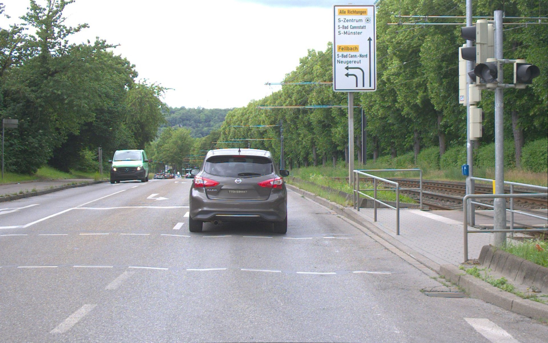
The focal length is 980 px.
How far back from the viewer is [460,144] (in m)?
64.2

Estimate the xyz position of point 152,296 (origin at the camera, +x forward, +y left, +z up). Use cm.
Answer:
(1024, 125, -134)

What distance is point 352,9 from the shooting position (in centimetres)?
2830

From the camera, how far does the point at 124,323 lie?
8.50m

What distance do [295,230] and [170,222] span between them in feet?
11.2

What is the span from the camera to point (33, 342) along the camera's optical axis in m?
7.65

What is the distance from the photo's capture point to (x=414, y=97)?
62.1 m

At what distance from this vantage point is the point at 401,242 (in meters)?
16.3

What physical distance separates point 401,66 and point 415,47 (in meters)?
4.23

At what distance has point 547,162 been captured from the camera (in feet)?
144

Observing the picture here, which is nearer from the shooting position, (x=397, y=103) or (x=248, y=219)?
(x=248, y=219)

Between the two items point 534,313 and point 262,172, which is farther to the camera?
point 262,172

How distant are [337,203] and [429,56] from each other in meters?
38.3

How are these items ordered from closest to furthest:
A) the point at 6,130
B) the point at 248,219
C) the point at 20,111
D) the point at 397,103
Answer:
the point at 248,219 → the point at 6,130 → the point at 20,111 → the point at 397,103

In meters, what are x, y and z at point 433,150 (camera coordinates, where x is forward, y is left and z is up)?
(67.10, -11.04, 1.17)

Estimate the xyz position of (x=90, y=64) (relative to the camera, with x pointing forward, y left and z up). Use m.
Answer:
(51.42, 9.53, 5.41)

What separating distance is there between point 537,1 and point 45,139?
1001 inches

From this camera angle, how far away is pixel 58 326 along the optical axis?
27.5ft

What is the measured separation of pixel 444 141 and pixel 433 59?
14.4 meters

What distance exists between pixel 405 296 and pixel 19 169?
135 feet

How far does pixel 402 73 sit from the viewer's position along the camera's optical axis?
6407cm

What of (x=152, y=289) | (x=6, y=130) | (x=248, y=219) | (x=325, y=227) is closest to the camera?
(x=152, y=289)
